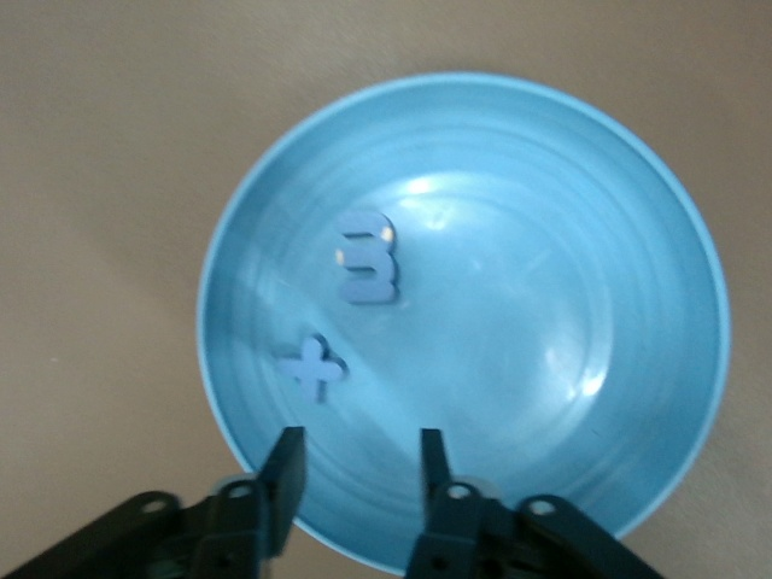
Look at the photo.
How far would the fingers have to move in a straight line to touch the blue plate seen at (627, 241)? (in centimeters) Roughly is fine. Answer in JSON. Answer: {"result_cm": 13}
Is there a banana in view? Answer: No, there isn't.
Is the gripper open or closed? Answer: Open.
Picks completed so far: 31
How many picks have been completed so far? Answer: 31 picks.
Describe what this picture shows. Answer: A round blue dish holding two small blue pieces, one shaped like a letter m and one like a plus sign, sits on a brownish surface with black gripper fingers at the bottom edge.
